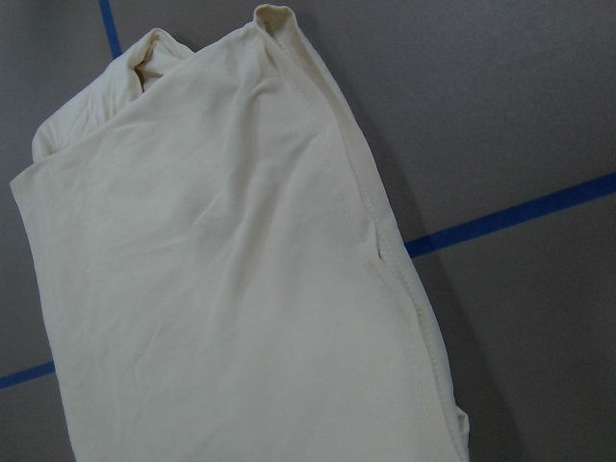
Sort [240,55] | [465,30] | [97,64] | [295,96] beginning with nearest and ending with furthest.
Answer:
[465,30] < [295,96] < [240,55] < [97,64]

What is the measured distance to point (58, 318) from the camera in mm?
370

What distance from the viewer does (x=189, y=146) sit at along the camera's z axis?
0.33 m

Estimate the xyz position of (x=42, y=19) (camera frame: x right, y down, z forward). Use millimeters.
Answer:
(-243, -191, 404)

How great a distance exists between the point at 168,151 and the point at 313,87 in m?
0.12

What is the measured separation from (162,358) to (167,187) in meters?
0.13

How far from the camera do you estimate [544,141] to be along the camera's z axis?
0.795 ft

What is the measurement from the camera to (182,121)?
0.33 metres

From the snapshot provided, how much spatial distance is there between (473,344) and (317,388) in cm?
9.9

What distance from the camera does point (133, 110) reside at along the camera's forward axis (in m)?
0.34

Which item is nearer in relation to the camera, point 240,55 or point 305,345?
point 305,345

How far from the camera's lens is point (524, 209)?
0.804 feet

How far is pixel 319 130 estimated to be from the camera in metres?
0.29

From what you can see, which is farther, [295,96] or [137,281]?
[137,281]

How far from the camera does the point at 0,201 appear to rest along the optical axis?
1.377 feet

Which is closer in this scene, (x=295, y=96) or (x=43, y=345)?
(x=295, y=96)

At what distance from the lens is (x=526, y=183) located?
0.804ft

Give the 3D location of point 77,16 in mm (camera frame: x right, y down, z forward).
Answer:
(-202, -186, 387)

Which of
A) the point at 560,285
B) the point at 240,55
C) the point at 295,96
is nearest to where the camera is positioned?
the point at 560,285

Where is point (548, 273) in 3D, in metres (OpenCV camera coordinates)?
(0.129, 0.024, 0.239)

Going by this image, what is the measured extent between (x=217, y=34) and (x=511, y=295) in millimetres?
269

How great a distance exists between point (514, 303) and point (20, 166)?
42.7 cm

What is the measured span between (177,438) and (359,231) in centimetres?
19.5
